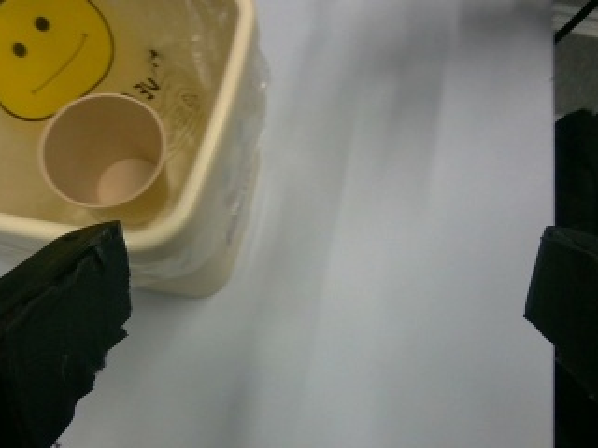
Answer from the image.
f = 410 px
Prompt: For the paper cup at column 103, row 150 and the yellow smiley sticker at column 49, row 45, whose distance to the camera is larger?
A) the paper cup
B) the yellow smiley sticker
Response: A)

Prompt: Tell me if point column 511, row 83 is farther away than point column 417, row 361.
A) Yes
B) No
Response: A)

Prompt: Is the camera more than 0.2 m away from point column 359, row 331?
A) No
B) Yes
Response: B)

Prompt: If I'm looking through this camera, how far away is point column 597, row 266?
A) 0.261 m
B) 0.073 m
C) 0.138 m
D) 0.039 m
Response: B)

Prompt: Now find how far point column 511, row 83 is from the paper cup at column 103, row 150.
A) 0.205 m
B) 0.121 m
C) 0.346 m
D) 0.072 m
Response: C)

